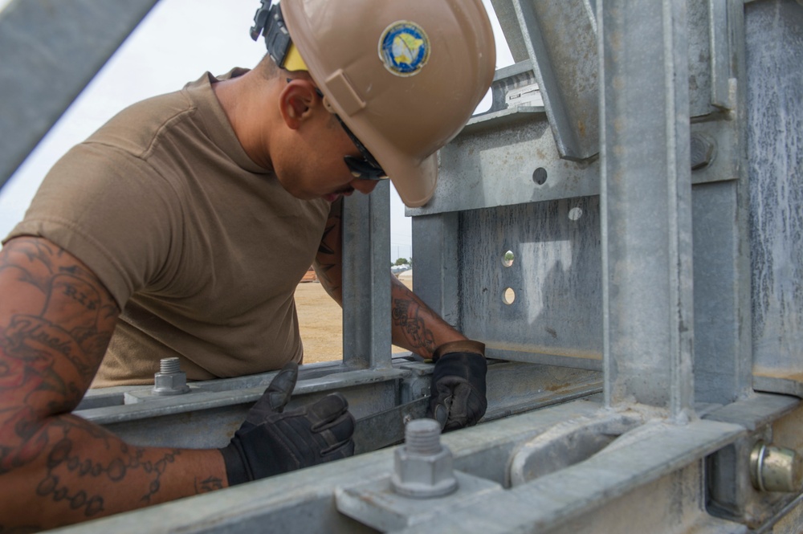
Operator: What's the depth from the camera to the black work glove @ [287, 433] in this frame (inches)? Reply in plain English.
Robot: The z-distance from the camera to the black work glove @ [287, 433] is 39.0 inches.
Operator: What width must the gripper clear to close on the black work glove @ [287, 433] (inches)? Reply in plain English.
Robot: From the image, the width of the black work glove @ [287, 433] is estimated at 4.2 inches.
